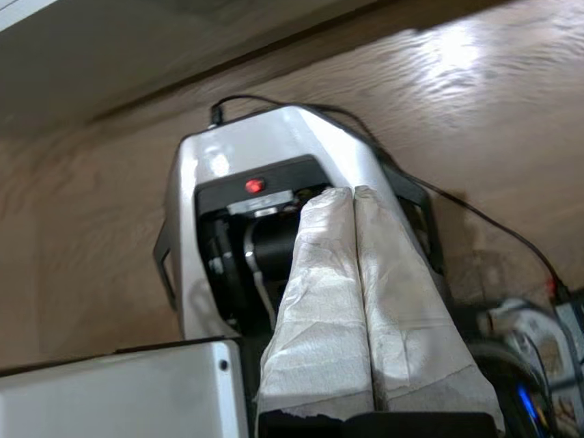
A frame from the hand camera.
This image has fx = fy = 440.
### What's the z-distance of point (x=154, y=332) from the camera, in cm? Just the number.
127.9

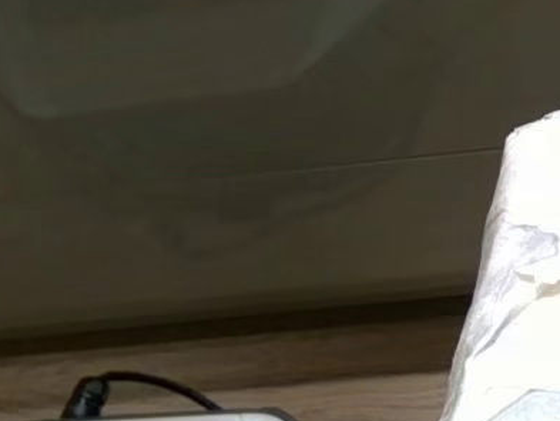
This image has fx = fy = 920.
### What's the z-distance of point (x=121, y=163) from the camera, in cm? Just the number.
66.3

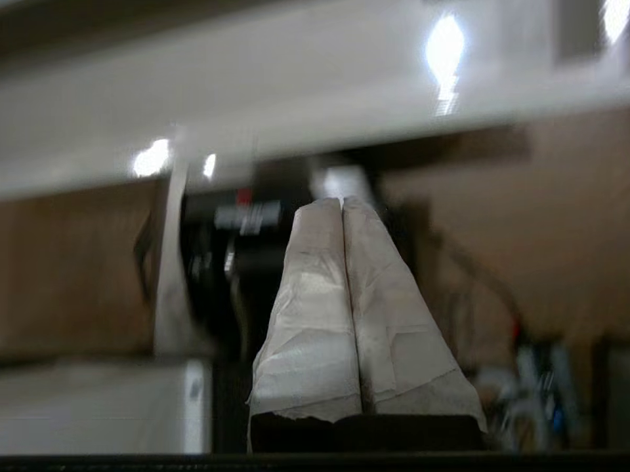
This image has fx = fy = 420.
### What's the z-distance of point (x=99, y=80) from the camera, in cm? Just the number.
64.2

